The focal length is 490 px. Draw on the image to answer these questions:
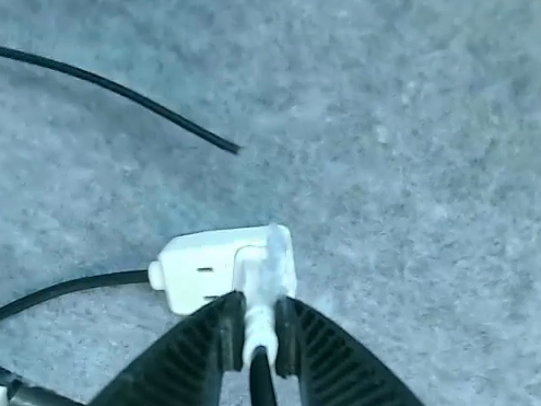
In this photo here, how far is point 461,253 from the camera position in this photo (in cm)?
19.0

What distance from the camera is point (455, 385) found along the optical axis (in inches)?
8.19

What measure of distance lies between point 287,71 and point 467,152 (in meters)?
0.071

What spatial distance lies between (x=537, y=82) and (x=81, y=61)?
0.518 feet

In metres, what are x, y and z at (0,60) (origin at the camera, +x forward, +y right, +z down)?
(0.179, -0.093, -0.049)

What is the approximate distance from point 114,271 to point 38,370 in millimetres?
62

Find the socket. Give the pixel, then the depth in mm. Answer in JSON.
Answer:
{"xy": [197, 270], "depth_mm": 184}

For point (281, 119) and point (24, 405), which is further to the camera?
point (24, 405)

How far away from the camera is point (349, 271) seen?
195mm

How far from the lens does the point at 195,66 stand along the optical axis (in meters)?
0.175

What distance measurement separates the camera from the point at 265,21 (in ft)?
0.553

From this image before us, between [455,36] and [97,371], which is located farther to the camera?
[97,371]

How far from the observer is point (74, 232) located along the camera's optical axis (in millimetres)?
200

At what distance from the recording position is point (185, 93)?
17.8 centimetres

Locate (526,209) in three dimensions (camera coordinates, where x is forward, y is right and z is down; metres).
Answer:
(0.183, 0.097, 0.002)

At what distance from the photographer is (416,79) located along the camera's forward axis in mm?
171

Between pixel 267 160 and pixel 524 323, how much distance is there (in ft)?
0.409

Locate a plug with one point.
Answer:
(261, 270)
